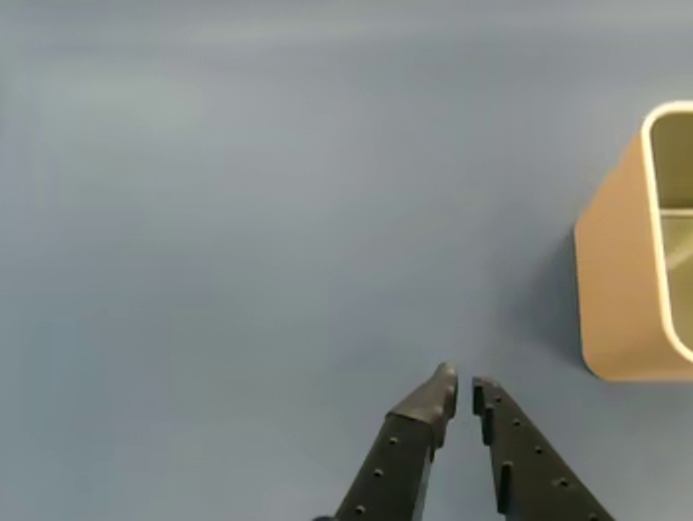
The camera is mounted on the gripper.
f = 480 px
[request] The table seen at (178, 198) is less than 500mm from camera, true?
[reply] yes
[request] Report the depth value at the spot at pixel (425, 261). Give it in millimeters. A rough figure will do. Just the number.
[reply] 225
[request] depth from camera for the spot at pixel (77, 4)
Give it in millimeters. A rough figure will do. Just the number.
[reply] 316
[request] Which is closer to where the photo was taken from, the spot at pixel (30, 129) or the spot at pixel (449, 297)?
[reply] spot at pixel (449, 297)
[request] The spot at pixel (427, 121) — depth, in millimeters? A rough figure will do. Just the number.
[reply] 245
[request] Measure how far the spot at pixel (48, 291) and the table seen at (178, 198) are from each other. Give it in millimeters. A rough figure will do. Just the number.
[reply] 75
